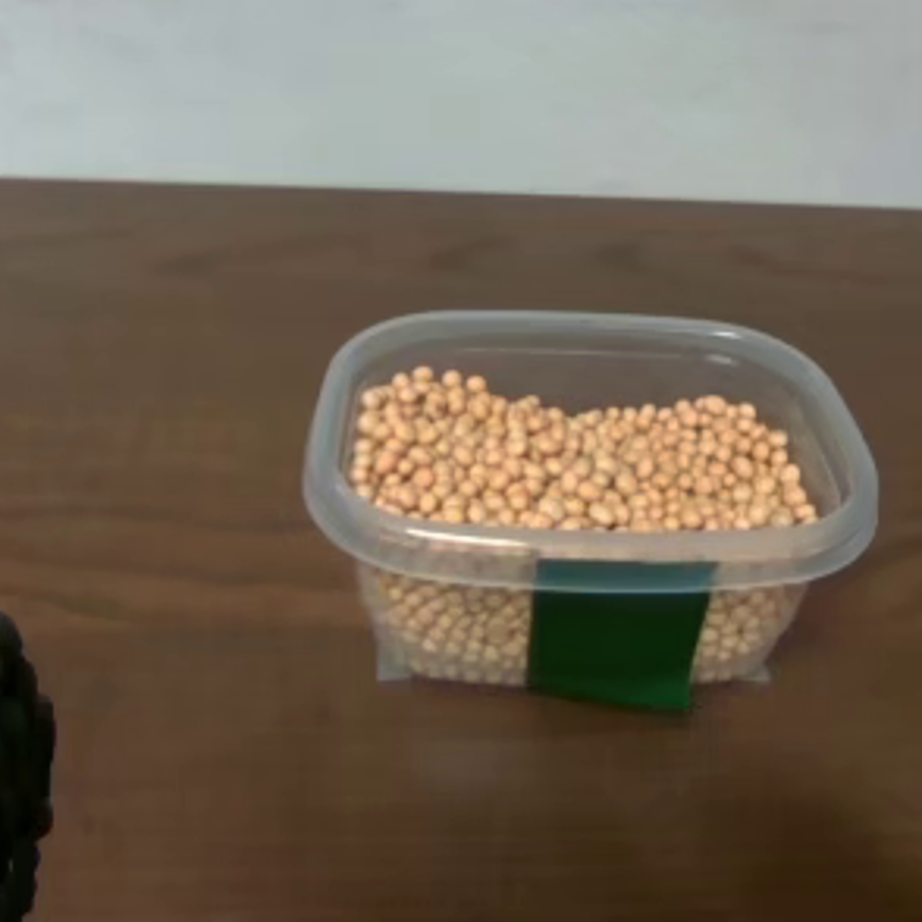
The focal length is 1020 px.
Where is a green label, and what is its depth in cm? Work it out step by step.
Pixel: (609, 638)
Endpoints: (534, 617), (696, 638)
Span in the image = √((696 − 534)² + (638 − 617)²) = 163 px
Real span ≈ 4.5 cm
Distance = focal length × real span ÷ span in the image = 1020 × 4.5 ÷ 163 = 28.2 cm
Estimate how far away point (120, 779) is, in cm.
27.3
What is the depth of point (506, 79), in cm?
58.6
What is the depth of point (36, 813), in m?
0.09
